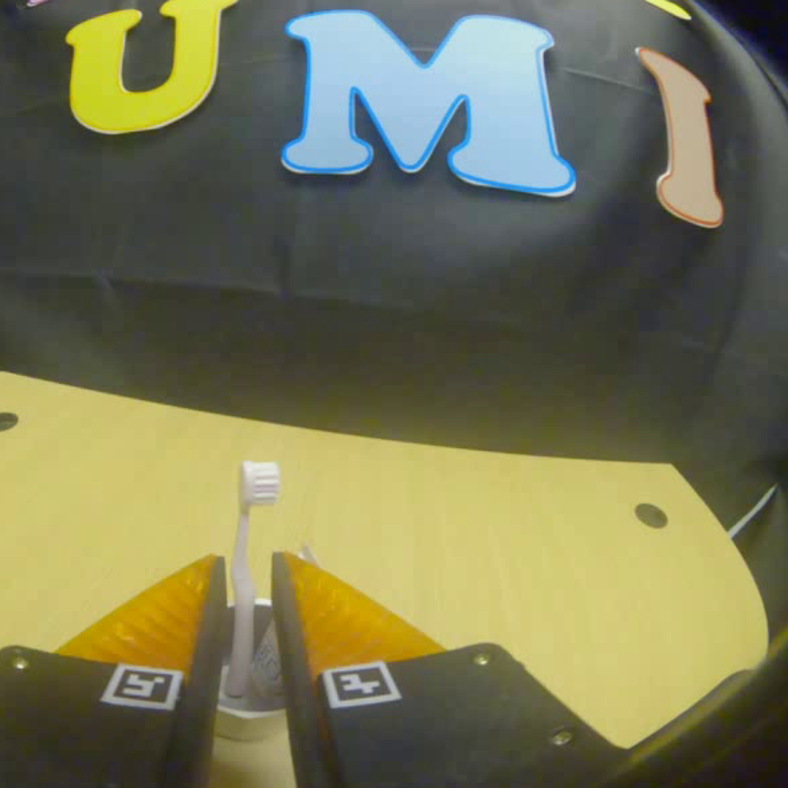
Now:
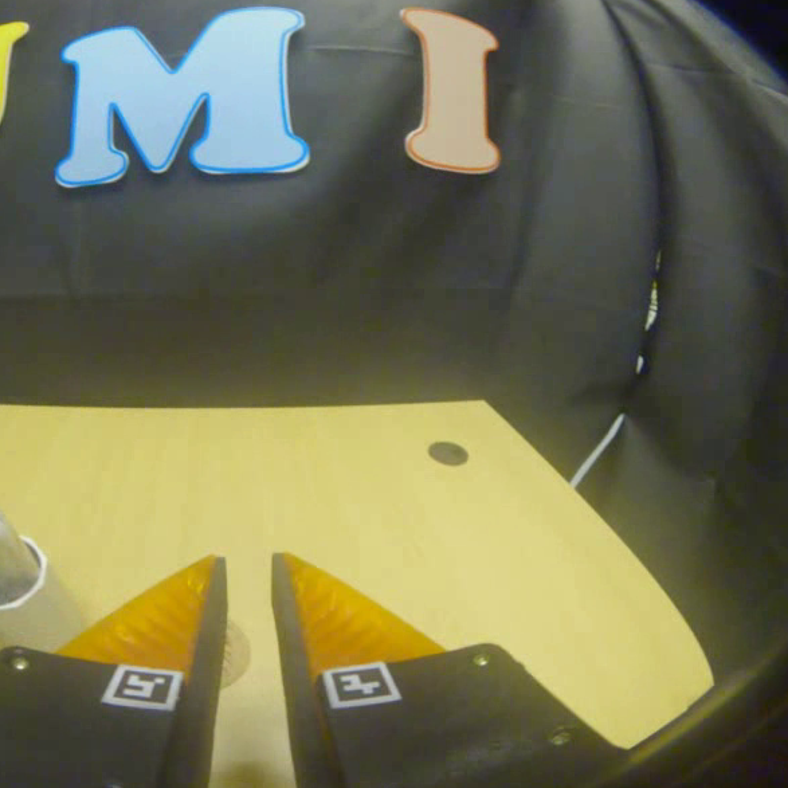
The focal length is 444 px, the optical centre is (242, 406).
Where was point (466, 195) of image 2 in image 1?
[697, 248]
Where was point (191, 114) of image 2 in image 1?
[448, 115]
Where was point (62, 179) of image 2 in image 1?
[290, 162]
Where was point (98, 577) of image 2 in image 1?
hidden
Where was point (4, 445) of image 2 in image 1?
[177, 452]
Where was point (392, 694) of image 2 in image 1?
on the gripper
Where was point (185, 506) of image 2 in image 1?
[426, 560]
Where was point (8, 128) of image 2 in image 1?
[215, 101]
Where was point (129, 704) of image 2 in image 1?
on the gripper
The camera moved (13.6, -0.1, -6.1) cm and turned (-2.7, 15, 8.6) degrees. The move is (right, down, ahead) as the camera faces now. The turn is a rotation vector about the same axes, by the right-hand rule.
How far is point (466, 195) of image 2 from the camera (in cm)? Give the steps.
Same point in image 1: (697, 248)
Lens distortion: too large to triangulate
Depth by eye ≈ 45.7 cm
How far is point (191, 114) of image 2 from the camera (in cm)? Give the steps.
Same point in image 1: (448, 115)
Lens distortion: too large to triangulate
Depth by eye ≈ 44.4 cm
